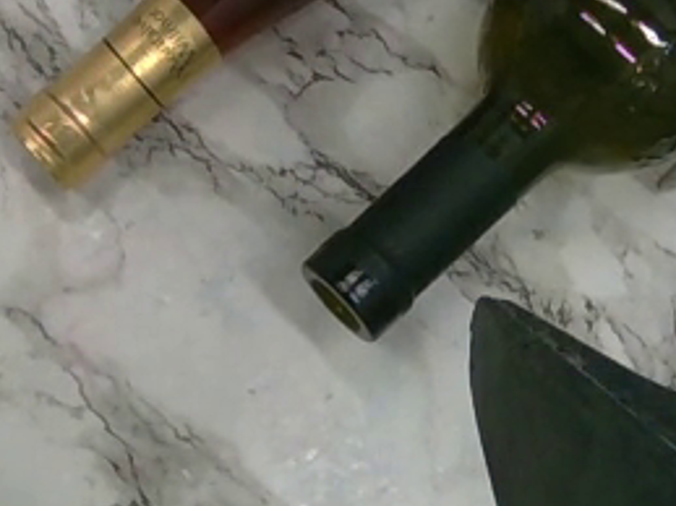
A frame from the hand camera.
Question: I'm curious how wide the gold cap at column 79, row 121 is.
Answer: ~2.7cm

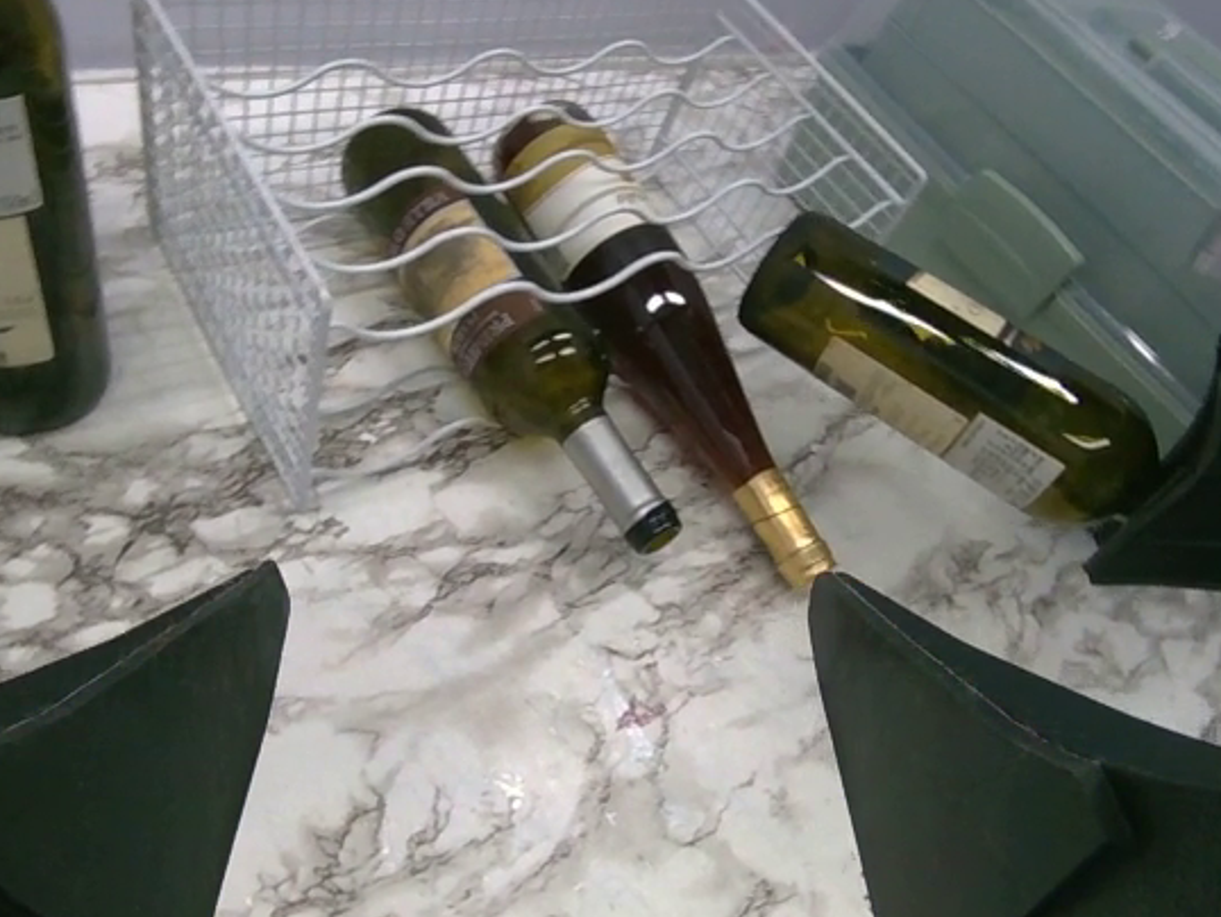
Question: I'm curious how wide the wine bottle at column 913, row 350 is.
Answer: ~7.1cm

